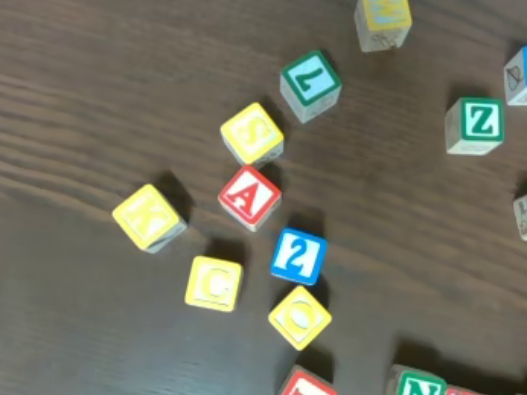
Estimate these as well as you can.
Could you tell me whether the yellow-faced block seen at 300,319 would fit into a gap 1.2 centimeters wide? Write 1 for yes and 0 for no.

0

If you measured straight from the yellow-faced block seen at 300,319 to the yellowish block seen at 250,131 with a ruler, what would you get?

roughly 12.2 centimeters

